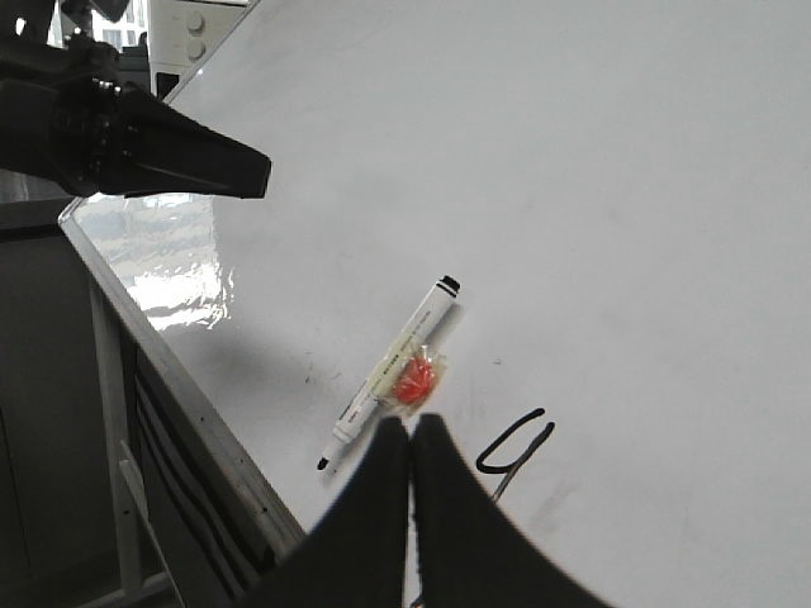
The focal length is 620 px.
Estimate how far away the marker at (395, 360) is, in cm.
37.3
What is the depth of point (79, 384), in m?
1.034
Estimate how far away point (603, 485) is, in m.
0.290
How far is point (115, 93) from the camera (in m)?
0.283
